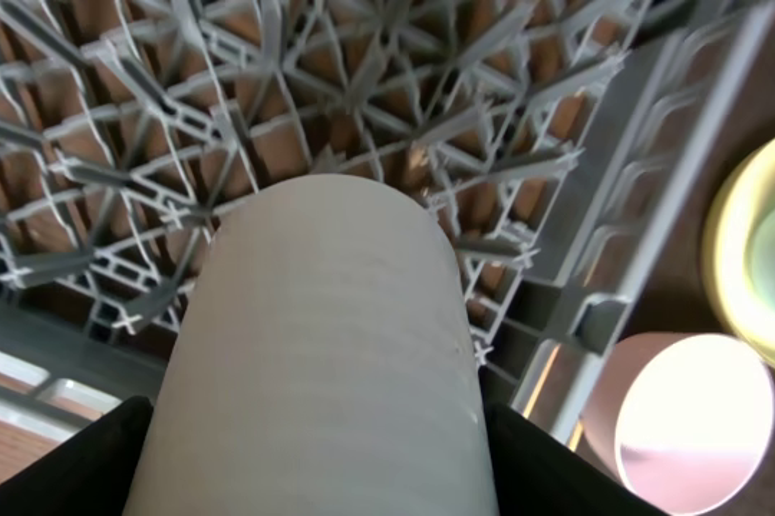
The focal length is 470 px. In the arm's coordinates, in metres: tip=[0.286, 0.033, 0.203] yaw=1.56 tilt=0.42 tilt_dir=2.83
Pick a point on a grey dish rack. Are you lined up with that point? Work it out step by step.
Grey dish rack: pixel (573, 255)
Where the gripper would land: (316, 423)
Gap right in the image ~ 0.170 m
Gap up in the image ~ 0.027 m
Image right, in the arm's axes = (cos(yaw), sin(yaw)) = (cos(1.56), sin(1.56)) = (0.011, 1.000)
Image up, in the arm's axes = (-sin(yaw), cos(yaw)) = (-1.000, 0.011)
Move = gap right * image right + gap up * image up = 0.170 * (0.011, 1.000) + 0.027 * (-1.000, 0.011) = (-0.025, 0.170) m
Target = tip + move = (0.286, 0.033) + (-0.025, 0.170) = (0.261, 0.203) m
Distance to move = sqrt((-0.025)**2 + 0.170**2) = 0.172 m
Lined up (within 0.02 m)? 0.172 >= 0.02, so no
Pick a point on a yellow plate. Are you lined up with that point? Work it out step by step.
Yellow plate: pixel (742, 205)
Where the gripper would land: (316, 423)
Gap right in the image ~ 0.330 m
Gap up in the image ~ 0.061 m
Image right, in the arm's axes = (cos(yaw), sin(yaw)) = (cos(1.56), sin(1.56)) = (0.011, 1.000)
Image up, in the arm's axes = (-sin(yaw), cos(yaw)) = (-1.000, 0.011)
Move = gap right * image right + gap up * image up = 0.330 * (0.011, 1.000) + 0.061 * (-1.000, 0.011) = (-0.057, 0.331) m
Target = tip + move = (0.286, 0.033) + (-0.057, 0.331) = (0.229, 0.364) m
Distance to move = sqrt((-0.057)**2 + 0.331**2) = 0.336 m
Lined up (within 0.02 m)? 0.336 >= 0.02, so no
